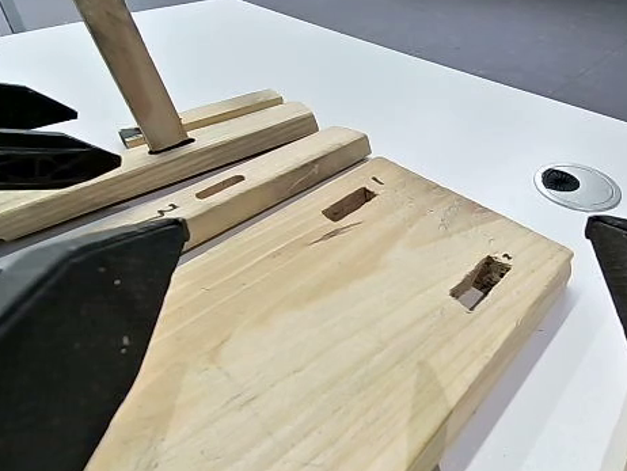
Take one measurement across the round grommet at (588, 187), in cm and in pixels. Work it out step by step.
True span ≈ 5.6 cm
Edge pixels: (538, 187), (618, 187)
Apparent span = 618 - 538 = 80 px
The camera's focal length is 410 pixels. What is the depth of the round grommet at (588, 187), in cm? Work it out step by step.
Distance from the camera = focal length * true span / apparent span = 410 * 5.6 / 80 = 28.7 cm
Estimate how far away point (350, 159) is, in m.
0.31
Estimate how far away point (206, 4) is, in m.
0.69
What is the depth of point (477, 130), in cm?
35.9
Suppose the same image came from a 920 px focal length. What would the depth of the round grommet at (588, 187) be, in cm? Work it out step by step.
Distance from the camera = focal length * true span / apparent span = 920 * 5.6 / 80 = 64.4 cm
